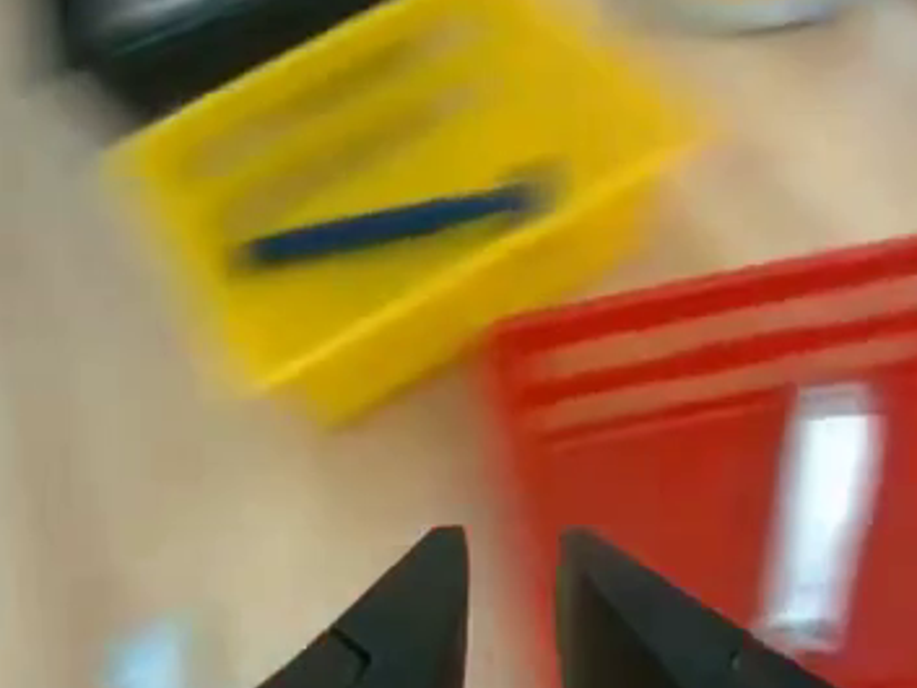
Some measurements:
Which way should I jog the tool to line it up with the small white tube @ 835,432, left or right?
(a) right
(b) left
a
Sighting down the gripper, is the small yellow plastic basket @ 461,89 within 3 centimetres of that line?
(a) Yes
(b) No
b
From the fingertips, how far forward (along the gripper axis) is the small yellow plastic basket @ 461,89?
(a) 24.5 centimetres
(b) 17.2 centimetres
a
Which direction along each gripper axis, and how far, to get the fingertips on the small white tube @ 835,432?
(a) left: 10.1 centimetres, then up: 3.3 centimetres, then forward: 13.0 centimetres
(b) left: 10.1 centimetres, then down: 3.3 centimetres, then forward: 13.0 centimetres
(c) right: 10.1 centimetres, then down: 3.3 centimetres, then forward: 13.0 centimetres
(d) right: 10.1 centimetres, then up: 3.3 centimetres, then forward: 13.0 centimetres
c
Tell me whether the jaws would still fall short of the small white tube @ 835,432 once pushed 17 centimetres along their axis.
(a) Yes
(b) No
b
